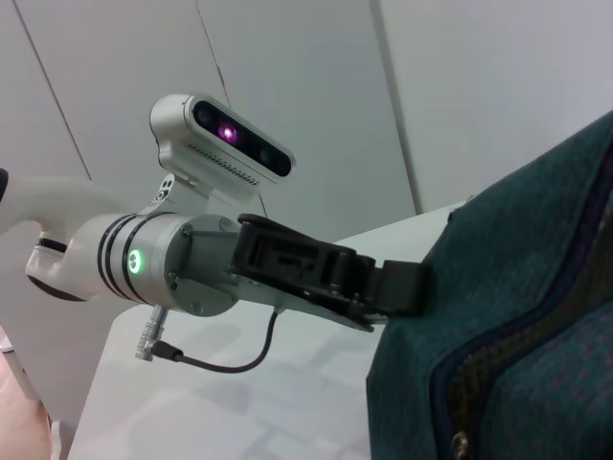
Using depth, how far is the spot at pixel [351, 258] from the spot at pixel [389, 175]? 104.3 cm
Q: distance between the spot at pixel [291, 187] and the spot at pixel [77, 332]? 56.6 cm
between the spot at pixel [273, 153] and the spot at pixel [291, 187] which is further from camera The spot at pixel [291, 187]
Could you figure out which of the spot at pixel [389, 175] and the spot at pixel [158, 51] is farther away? The spot at pixel [389, 175]
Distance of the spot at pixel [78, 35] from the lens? 100.2 cm
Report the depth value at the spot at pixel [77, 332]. 126.7 cm
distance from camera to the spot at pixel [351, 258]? 20.3 cm
